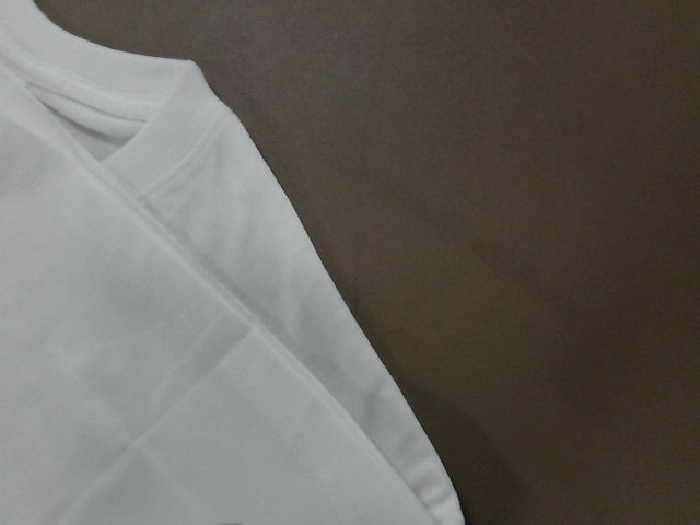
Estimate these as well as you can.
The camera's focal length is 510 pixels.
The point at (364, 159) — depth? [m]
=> ~0.193 m
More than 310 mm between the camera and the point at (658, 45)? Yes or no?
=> no
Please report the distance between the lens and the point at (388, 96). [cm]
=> ~19.4 cm
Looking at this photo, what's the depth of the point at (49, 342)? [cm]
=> ~20.4 cm
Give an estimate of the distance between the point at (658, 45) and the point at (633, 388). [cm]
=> ~12.1 cm
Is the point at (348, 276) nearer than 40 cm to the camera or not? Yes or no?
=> yes
